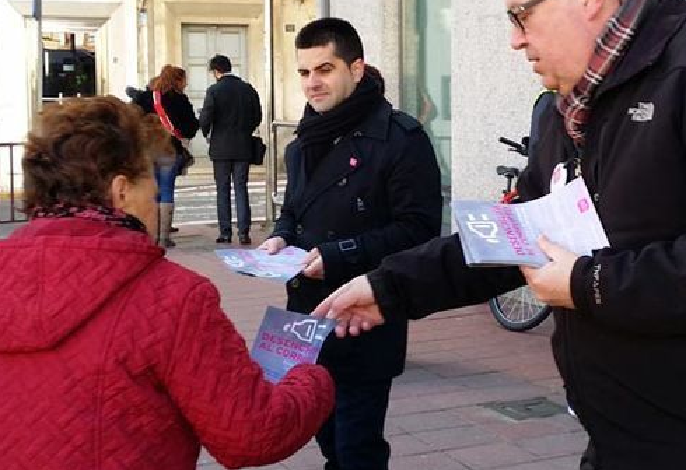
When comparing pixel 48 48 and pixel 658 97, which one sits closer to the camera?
pixel 658 97

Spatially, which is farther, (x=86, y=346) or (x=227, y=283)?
(x=227, y=283)

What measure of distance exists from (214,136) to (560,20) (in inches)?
457

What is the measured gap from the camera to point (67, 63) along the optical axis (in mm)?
21774

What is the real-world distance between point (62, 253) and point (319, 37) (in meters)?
2.02

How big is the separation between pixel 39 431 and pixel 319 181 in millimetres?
2004

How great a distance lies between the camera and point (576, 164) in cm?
239

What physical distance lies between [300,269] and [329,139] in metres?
0.79

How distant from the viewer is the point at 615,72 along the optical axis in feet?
7.23

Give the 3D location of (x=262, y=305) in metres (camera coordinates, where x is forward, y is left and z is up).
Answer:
(9.66, 0.60, -0.53)

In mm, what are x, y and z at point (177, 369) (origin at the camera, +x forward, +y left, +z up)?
(2270, 291, -237)

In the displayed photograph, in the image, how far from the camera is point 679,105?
2.11 m

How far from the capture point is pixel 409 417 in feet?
20.9

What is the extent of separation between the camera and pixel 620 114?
2200mm

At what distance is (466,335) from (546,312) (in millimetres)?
548

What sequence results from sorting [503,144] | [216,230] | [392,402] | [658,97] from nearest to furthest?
[658,97] → [392,402] → [503,144] → [216,230]

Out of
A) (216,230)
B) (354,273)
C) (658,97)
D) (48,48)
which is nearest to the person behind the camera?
(658,97)

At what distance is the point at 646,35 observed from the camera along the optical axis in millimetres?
2196

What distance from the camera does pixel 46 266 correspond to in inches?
88.3

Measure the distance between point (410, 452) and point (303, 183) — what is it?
6.41 ft

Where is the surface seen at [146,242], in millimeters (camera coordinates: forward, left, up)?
(2323, 353, -14)

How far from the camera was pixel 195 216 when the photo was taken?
1659 cm
